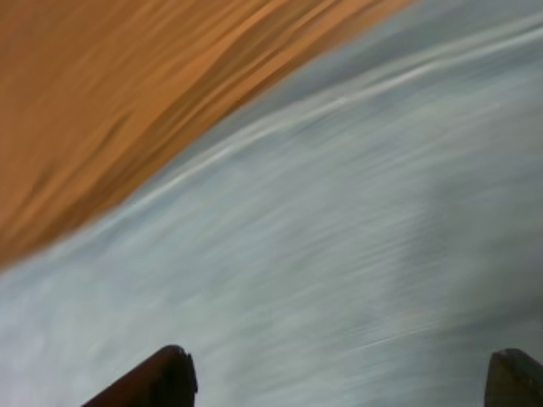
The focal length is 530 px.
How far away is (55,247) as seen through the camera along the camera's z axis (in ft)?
1.02

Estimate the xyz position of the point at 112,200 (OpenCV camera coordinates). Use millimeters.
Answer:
(-77, -2, 272)

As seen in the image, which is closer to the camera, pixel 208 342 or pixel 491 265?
pixel 491 265

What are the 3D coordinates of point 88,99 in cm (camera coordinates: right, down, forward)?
(-8.7, -5.1, 26.5)

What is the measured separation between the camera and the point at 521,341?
162mm

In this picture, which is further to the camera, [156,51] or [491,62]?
[156,51]

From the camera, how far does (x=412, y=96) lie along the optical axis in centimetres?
16.5

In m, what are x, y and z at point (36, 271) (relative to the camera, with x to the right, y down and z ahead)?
(-0.137, 0.040, 0.330)

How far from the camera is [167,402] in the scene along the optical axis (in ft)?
0.28

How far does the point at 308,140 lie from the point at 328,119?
1.2cm

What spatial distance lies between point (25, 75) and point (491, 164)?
0.811 feet

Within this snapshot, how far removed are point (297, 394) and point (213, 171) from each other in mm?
101

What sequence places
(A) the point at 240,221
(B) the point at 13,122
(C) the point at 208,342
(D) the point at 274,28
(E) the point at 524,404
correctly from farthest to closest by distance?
(B) the point at 13,122, (C) the point at 208,342, (A) the point at 240,221, (D) the point at 274,28, (E) the point at 524,404

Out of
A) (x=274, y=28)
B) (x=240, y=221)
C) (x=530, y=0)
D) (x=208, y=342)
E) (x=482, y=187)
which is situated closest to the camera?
(x=530, y=0)

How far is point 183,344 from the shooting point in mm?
264

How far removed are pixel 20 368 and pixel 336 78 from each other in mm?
306

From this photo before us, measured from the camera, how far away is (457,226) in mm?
166

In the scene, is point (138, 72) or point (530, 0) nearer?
point (530, 0)

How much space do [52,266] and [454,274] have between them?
238 mm

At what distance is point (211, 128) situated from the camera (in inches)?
8.71

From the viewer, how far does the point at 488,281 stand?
0.537ft

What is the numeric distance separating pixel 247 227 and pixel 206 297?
1.78 inches

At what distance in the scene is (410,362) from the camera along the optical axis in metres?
0.19
